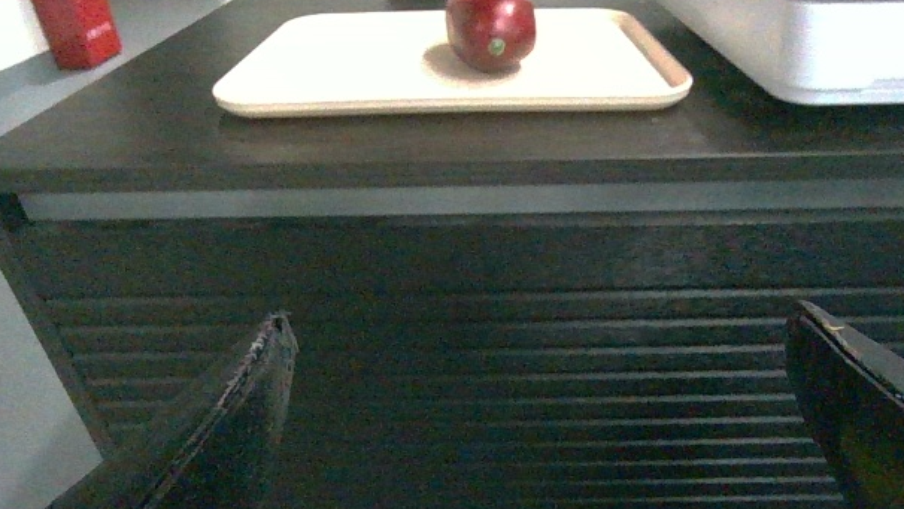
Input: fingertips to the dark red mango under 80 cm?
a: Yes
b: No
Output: a
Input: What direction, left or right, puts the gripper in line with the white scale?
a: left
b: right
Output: b
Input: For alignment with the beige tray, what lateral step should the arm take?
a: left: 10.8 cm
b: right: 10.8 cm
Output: a
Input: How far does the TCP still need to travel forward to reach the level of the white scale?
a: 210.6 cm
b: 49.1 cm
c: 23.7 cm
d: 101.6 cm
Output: c
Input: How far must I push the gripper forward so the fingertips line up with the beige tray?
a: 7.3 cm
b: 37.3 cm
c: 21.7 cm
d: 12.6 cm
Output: b
